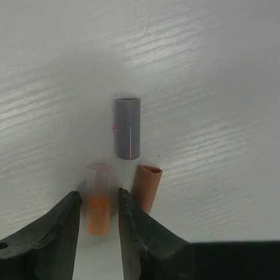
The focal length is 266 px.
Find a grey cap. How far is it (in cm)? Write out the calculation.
Position in the image: (126, 126)
Opposite edges: (126, 98), (126, 159)
Apparent span = 159 - 98 = 61 px
True span ≈ 3.2 cm
Distance = focal length × true span / apparent span = 266 × 3.2 / 61 = 14.0 cm
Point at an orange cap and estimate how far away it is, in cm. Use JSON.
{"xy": [98, 209], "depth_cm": 14.7}
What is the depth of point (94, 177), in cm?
14.7
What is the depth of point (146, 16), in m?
0.126
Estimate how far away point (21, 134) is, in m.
0.140
